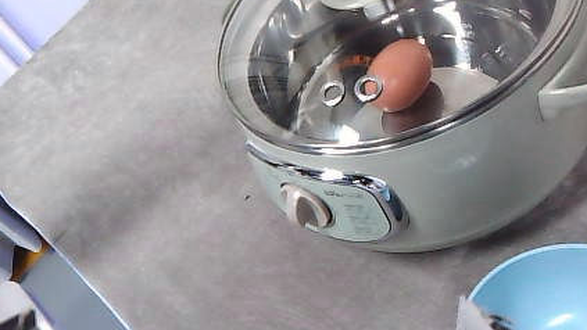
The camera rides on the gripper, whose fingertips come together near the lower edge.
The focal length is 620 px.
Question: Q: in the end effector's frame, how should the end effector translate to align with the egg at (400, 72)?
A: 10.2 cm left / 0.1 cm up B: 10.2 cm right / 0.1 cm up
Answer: B

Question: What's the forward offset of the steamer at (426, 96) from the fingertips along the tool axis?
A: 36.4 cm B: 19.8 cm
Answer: A

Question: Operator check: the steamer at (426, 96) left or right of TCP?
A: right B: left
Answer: A

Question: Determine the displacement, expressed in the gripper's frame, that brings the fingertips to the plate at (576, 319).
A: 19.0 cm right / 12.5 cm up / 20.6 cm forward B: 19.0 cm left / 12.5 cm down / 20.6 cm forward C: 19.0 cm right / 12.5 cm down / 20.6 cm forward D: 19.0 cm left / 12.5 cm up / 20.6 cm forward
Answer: C

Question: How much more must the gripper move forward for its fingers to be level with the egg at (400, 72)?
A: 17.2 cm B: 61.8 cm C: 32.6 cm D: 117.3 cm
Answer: C

